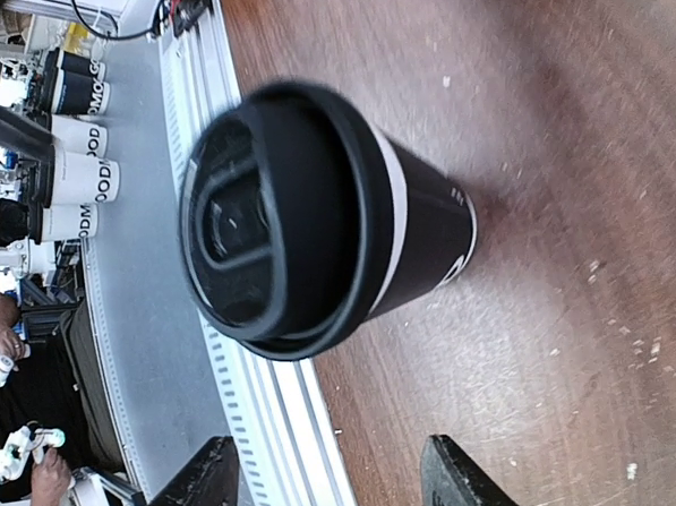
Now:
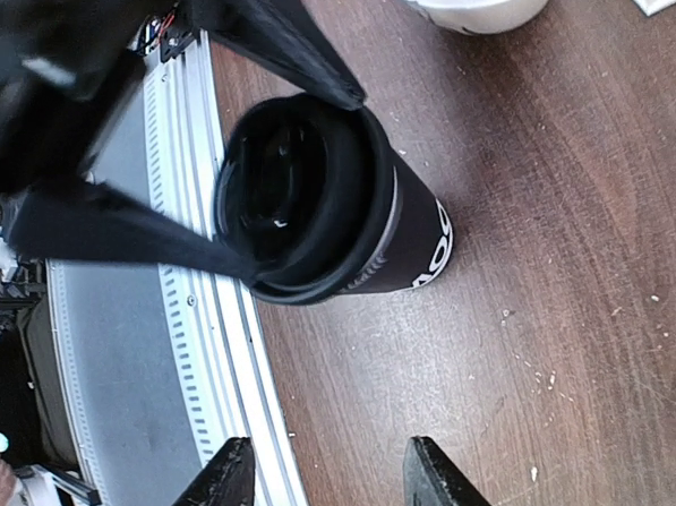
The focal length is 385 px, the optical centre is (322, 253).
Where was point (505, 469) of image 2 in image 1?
[597, 466]
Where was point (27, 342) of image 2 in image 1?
[70, 344]
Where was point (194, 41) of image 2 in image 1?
[206, 9]
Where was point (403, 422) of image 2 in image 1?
[471, 413]
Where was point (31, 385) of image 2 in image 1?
[75, 387]
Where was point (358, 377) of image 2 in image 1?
[414, 360]
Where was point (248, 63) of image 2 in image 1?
[263, 17]
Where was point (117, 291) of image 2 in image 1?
[147, 282]
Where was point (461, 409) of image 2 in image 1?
[543, 393]
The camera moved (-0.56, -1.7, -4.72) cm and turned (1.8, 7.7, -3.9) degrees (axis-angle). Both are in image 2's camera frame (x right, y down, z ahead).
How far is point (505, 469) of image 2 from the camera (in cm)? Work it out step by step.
Match in image 1: (597, 466)
Lens distortion: too large to triangulate
Depth by eye ≈ 19.3 cm
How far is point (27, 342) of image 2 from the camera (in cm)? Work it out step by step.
Match in image 1: (70, 344)
Lens distortion: too large to triangulate
Depth by eye ≈ 75.0 cm
